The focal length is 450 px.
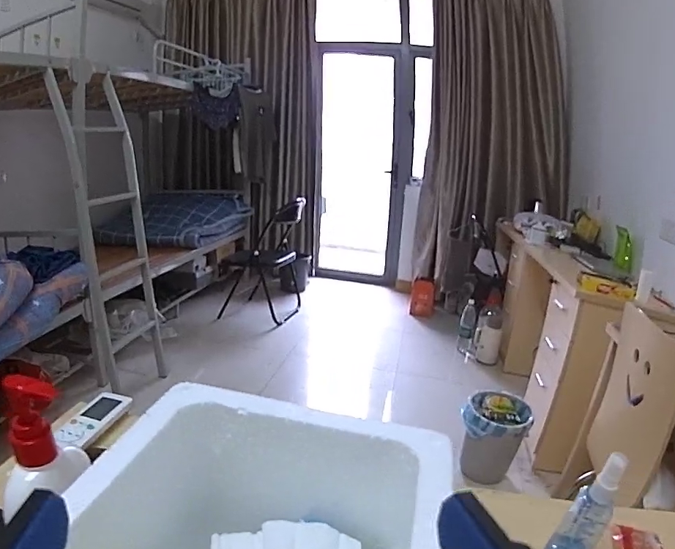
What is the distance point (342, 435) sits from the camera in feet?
0.811

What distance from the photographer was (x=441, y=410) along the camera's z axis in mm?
2013

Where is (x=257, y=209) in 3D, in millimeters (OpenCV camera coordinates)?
(-651, -554, 3705)

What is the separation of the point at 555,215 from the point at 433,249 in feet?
3.436

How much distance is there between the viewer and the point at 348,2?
3.371m

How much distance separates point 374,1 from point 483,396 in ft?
10.772

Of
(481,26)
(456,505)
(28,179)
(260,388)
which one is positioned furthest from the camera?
(481,26)

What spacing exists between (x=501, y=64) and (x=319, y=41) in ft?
4.855

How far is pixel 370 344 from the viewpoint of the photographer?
2632 mm

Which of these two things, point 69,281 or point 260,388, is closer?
point 69,281

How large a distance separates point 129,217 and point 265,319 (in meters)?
1.298

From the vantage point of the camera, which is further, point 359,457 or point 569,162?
point 569,162

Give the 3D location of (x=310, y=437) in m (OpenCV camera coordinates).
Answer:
(-0.014, 0.095, 0.251)

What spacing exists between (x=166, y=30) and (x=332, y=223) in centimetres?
235.0

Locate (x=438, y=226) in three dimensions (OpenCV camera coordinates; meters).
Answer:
(0.785, -0.390, 3.435)

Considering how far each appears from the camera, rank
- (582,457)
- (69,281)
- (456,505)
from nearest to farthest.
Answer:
(456,505)
(582,457)
(69,281)

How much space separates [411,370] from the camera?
2377mm

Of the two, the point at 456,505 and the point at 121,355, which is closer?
the point at 456,505

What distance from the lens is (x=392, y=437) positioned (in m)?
0.243

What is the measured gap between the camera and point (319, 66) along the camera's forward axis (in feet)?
11.489

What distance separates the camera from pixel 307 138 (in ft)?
11.670

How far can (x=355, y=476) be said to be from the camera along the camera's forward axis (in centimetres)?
24.9

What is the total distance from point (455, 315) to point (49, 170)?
3059 mm
